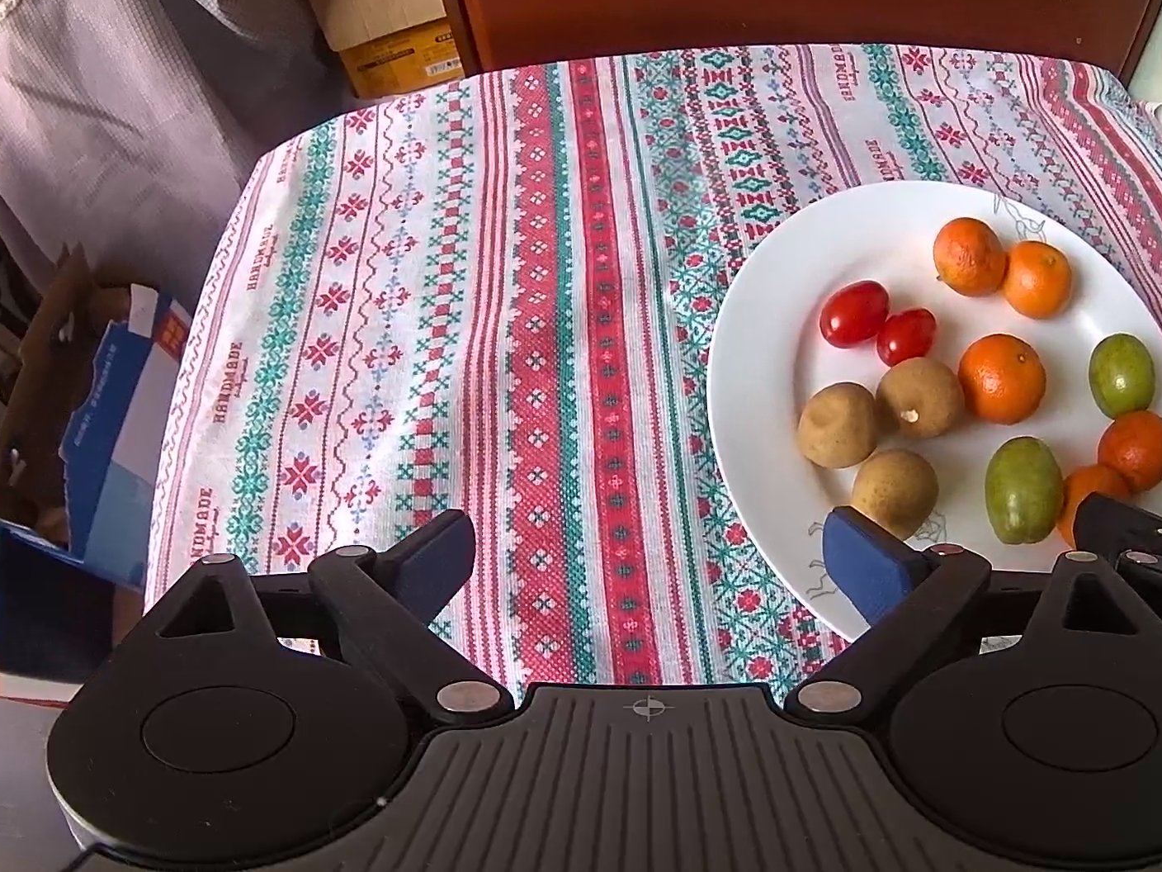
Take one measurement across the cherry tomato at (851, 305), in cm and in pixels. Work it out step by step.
True span ≈ 2.0 cm
Opposite edges: (845, 286), (864, 341)
Span in the image = √((864 − 845)² + (341 − 286)²) = 58 px
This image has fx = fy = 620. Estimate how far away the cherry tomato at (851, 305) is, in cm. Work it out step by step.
Depth = focal length × true span ÷ span in the image = 620 × 2.0 ÷ 58 = 21.4 cm
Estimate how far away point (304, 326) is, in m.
0.245
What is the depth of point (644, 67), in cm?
28.9
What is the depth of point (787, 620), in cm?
17.8
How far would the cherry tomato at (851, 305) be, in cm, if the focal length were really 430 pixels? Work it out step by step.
Depth = focal length × true span ÷ span in the image = 430 × 2.0 ÷ 58 = 14.8 cm
